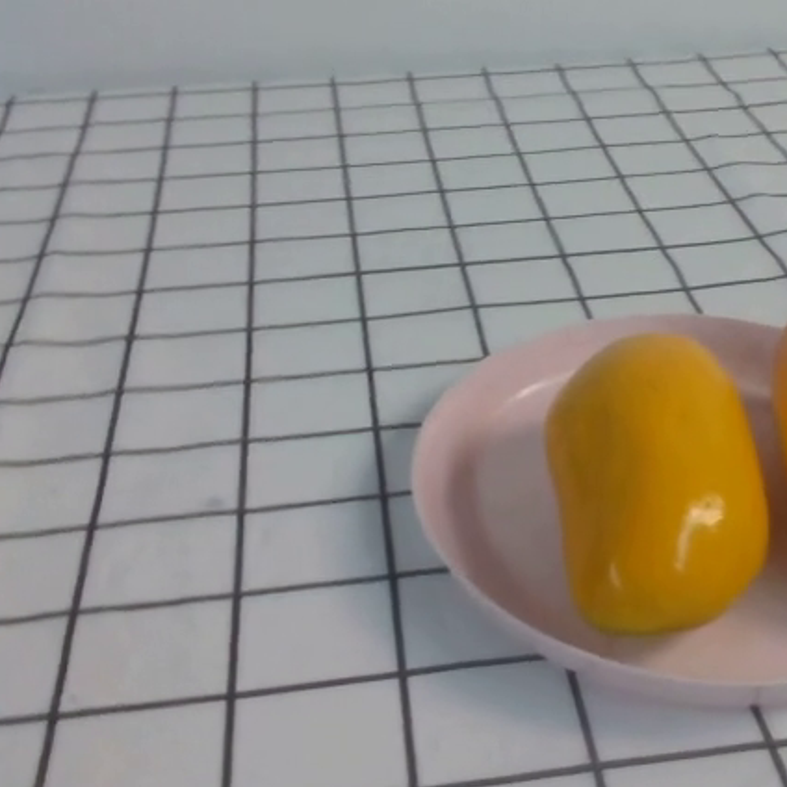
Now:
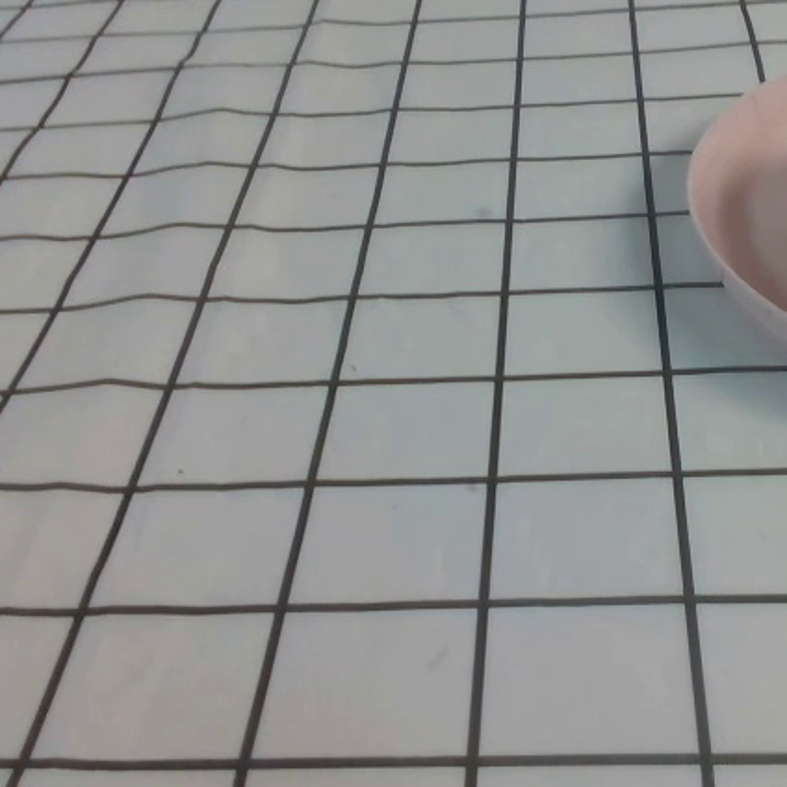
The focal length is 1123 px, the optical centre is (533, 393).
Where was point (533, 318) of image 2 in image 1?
[267, 621]
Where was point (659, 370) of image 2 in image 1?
[395, 671]
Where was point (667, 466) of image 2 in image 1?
[404, 784]
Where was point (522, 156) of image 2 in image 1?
[253, 437]
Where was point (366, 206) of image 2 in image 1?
[89, 504]
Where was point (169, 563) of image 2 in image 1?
out of view
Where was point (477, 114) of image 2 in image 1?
[207, 391]
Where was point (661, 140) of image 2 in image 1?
[391, 412]
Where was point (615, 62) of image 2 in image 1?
[344, 329]
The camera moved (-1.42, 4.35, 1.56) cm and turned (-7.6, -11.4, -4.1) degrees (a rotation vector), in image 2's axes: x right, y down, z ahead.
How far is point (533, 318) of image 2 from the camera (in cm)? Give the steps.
In image 1: (267, 621)
Lens distortion: small
Corrected for the turn = (267, 621) rotated by (7.6, 11.4, 4.1) degrees = (488, 454)
Parallax in y = 454 - 318 = 136 px
Pixels from centre = 454 - 393 = 61 px
Depth = (focal length × move down - pixels from centre × move ahead) / parallax = (1123 × 4.35 - 61 × 1.56) / 136 = (4885.05 - 95.16) / 136 = 4789.89 / 136 = 35.2 cm
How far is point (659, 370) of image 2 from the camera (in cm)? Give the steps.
In image 1: (395, 671)
Lens distortion: small
Corrected for the turn = (395, 671) rotated by (7.6, 11.4, 4.1) degrees = (606, 513)
Parallax in y = 513 - 370 = 143 px
Pixels from centre = 513 - 393 = 120 px
Depth = (focal length × move down - pixels from centre × move ahead) / parallax = (1123 × 4.35 - 120 × 1.56) / 143 = (4885.05 - 187.2) / 143 = 4697.85 / 143 = 32.9 cm
